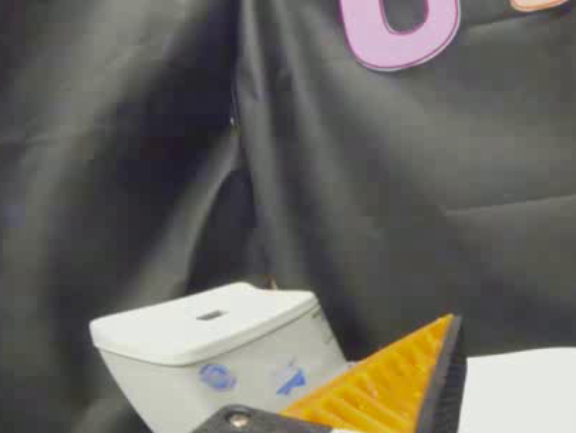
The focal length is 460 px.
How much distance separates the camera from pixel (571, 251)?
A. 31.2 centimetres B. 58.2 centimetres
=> B. 58.2 centimetres
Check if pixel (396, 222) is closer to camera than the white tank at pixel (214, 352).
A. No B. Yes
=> A. No
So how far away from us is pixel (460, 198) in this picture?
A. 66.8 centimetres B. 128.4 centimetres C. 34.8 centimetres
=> A. 66.8 centimetres
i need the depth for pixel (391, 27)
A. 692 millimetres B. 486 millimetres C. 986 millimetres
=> A. 692 millimetres
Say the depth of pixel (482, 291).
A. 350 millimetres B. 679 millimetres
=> B. 679 millimetres
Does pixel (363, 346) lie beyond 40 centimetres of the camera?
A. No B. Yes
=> B. Yes
